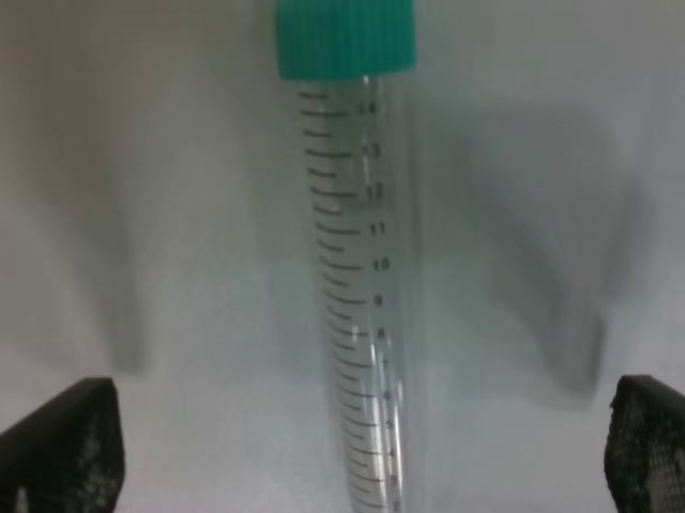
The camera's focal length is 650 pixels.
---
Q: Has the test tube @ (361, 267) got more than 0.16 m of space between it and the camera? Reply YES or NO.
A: NO
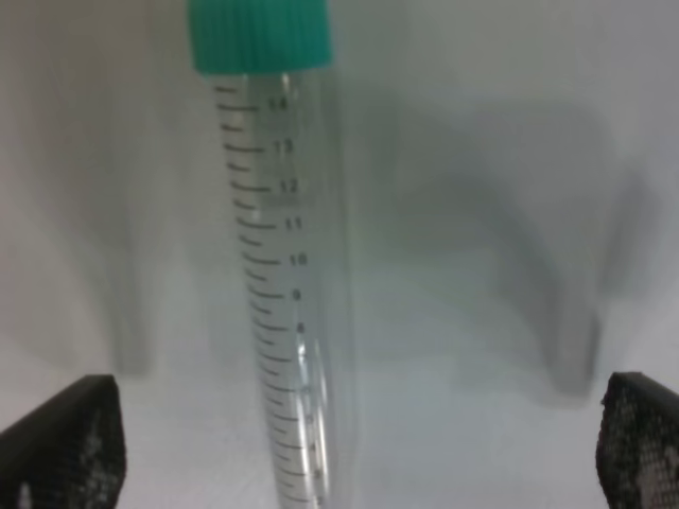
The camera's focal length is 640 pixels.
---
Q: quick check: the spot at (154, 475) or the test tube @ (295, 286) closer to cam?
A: the test tube @ (295, 286)
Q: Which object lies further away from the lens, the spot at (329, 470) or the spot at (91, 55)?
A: the spot at (329, 470)
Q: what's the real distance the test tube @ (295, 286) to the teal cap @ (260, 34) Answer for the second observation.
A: approximately 0.041 m
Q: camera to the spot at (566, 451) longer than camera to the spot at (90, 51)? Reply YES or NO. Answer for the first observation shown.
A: YES
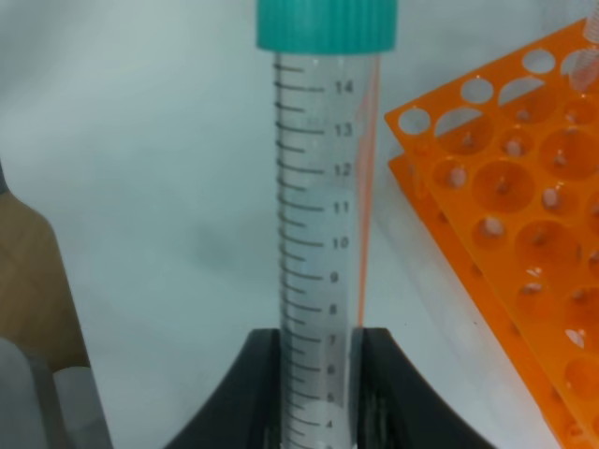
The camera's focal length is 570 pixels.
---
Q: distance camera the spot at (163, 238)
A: approximately 0.308 m
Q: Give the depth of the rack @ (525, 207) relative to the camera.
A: approximately 0.259 m
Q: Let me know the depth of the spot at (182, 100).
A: approximately 0.338 m
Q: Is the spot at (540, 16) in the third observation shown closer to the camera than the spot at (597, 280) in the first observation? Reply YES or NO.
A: NO
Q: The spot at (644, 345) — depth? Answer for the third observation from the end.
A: approximately 0.129 m
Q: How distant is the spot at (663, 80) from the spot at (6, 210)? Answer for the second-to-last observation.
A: approximately 0.119 m
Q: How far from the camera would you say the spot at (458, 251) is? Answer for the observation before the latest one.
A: approximately 0.123 m
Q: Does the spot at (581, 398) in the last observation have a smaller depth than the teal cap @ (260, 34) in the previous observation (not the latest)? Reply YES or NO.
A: NO
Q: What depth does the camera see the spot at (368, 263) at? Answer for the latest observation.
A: approximately 0.304 m
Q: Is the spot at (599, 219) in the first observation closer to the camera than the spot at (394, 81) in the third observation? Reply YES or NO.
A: YES
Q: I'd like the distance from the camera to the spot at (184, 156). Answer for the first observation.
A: approximately 0.117 m
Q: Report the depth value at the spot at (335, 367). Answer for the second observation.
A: approximately 0.131 m
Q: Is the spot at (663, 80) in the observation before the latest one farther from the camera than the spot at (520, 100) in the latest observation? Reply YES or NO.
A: NO
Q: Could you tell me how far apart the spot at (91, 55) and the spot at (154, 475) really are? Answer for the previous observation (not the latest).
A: approximately 0.087 m
